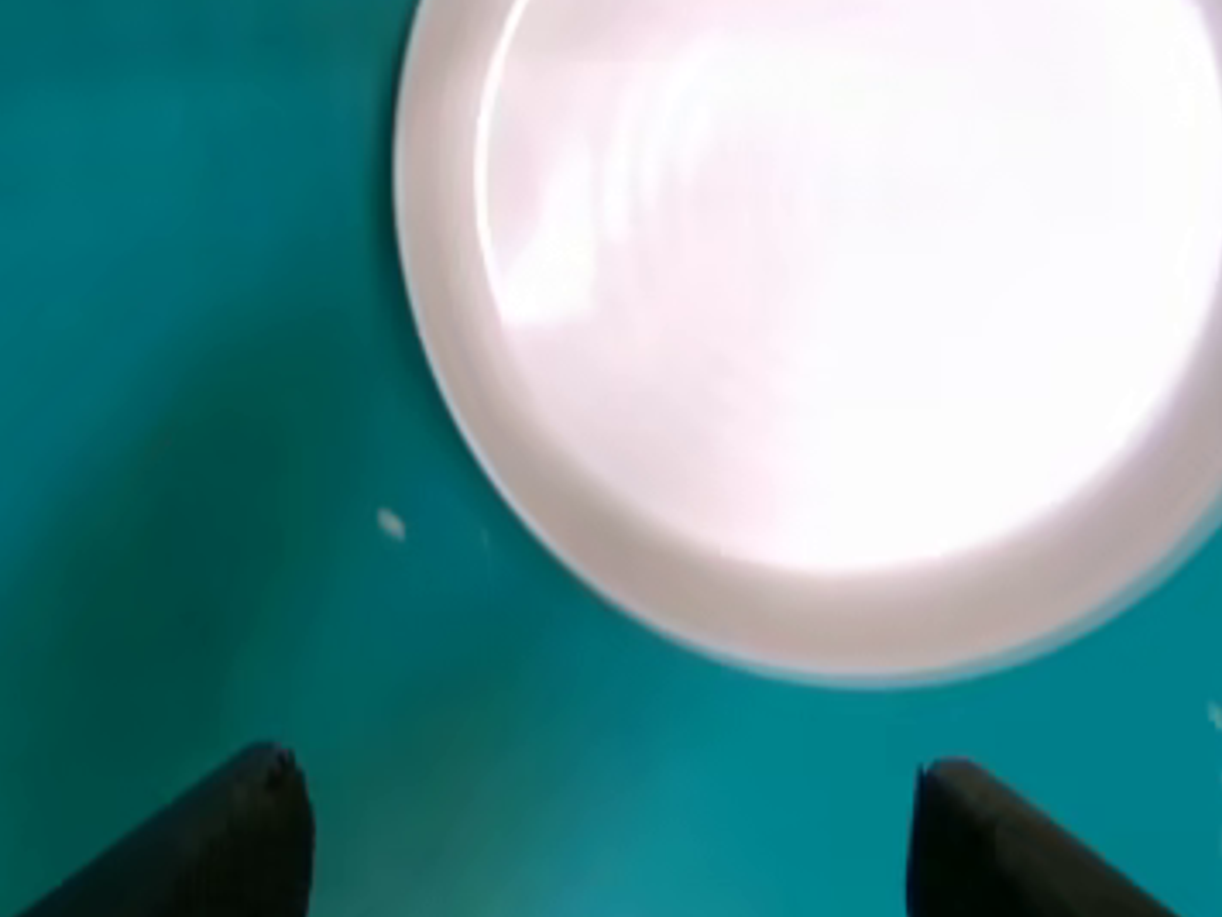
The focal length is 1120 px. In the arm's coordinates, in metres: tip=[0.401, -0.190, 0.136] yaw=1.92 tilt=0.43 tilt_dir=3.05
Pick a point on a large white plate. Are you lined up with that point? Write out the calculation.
Large white plate: at (873, 111)
Going straight down, the gripper lands at: (478, 529)
Error right in the picture ~ 0.082 m
Error up in the picture ~ 0.087 m
Picture right, in the arm's axes = (cos(yaw), sin(yaw)) = (cos(1.92), sin(1.92)) = (-0.342, 0.940)
Picture up, in the arm's axes = (-sin(yaw), cos(yaw)) = (-0.940, -0.342)
Move = error right * picture right + error up * picture up = 0.082 * (-0.342, 0.940) + 0.087 * (-0.940, -0.342) = (-0.110, 0.047) m
Goal = tip + move = (0.401, -0.190) + (-0.110, 0.047) = (0.291, -0.143) m
Length of the move = sqrt((-0.110)**2 + 0.047**2) = 0.120 m
Lined up (within 0.02 m)? 0.120 >= 0.02, so no
